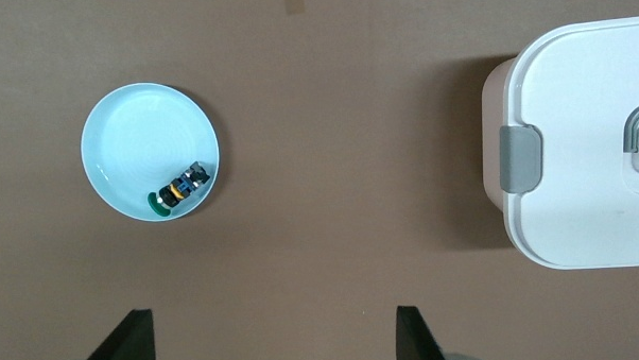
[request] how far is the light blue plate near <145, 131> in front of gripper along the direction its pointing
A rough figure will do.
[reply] Estimated 0.39 meters.
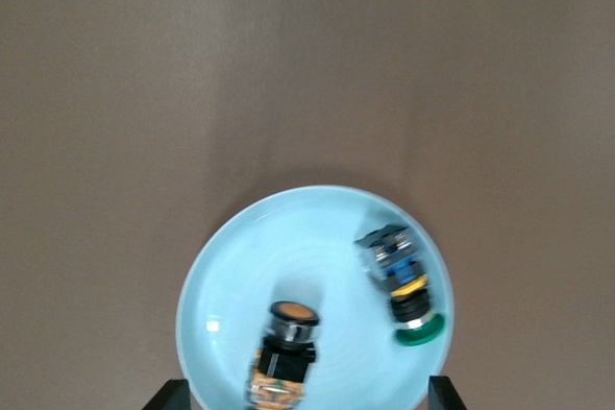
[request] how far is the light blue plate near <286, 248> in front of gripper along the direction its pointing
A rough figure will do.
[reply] Estimated 0.11 meters.
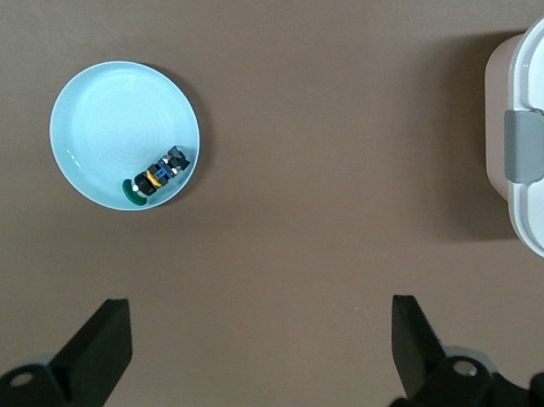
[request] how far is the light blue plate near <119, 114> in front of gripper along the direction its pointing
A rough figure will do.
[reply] Estimated 0.39 meters.
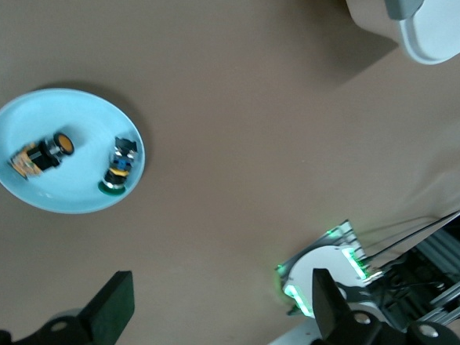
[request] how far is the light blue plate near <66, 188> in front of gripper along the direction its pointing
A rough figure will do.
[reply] Estimated 0.28 meters.
